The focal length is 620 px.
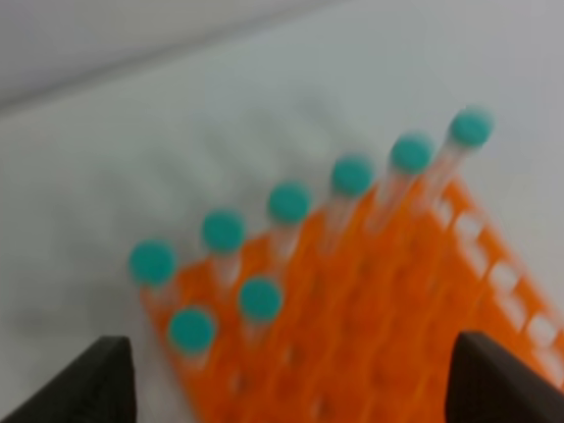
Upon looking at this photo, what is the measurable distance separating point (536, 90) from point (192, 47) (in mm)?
295

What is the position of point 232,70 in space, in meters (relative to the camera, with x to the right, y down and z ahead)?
(-0.042, -0.118, 0.520)

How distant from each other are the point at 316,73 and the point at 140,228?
20.5 cm

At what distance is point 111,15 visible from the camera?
1.478ft

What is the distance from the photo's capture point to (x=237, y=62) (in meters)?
0.525

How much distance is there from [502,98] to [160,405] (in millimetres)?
372

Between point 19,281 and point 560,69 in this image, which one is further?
point 560,69

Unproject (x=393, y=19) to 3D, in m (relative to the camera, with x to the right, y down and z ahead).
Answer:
(0.099, -0.172, 0.564)

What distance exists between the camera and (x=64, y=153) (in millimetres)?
464

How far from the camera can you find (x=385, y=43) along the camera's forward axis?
0.549 m

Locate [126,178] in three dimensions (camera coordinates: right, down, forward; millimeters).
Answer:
(-115, -24, 458)

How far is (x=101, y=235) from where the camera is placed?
426 millimetres

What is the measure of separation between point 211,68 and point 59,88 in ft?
0.400

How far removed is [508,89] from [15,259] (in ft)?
1.358

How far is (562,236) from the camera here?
493mm

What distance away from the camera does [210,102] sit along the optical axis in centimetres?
50.3

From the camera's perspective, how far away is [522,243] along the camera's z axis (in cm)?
48.3

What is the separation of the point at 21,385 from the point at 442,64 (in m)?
0.410

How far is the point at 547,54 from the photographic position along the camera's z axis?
56.1 centimetres

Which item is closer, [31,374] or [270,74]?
[31,374]
